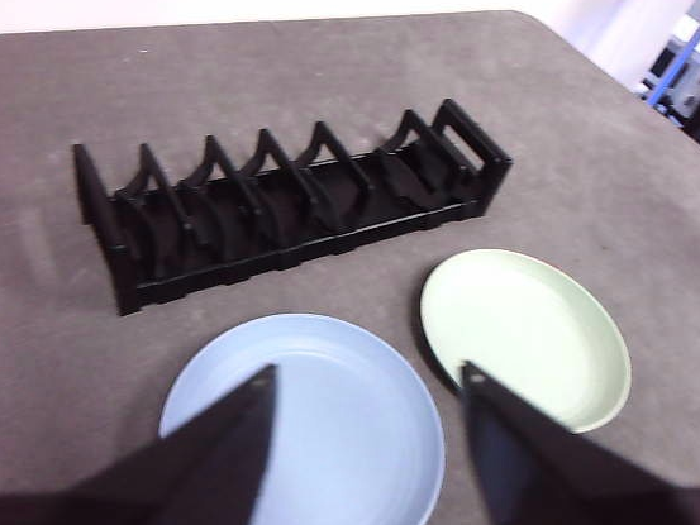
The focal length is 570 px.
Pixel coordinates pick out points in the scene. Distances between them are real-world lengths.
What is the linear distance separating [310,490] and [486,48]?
78.8cm

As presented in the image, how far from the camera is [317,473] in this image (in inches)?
15.88

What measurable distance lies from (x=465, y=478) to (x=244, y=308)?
0.225 meters

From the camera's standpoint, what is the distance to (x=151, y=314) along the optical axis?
46.7 centimetres

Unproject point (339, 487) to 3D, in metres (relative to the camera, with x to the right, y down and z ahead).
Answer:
(-0.007, 0.157, 0.400)

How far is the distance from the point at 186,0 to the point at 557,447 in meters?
0.803

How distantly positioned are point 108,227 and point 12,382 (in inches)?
4.91

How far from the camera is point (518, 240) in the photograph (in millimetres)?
637

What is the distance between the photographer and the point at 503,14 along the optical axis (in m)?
1.053

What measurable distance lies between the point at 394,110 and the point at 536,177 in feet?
0.666

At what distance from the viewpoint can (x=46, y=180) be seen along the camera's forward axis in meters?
0.536

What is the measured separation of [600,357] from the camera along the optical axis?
544 millimetres

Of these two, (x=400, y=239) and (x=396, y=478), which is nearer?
(x=396, y=478)

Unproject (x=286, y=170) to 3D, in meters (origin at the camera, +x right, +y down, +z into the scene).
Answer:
(-0.056, -0.082, 0.514)

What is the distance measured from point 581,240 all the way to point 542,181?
0.338ft

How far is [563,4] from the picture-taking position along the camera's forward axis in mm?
1173

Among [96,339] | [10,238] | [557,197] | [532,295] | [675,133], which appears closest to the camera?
[96,339]

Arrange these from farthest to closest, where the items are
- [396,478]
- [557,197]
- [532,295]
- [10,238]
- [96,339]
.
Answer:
[557,197], [532,295], [10,238], [96,339], [396,478]

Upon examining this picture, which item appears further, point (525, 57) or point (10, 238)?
point (525, 57)

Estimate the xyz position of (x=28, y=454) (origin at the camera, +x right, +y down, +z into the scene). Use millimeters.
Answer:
(-206, 124, 377)

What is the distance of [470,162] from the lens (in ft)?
2.061

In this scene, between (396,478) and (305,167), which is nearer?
(396,478)

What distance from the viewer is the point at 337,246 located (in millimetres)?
548
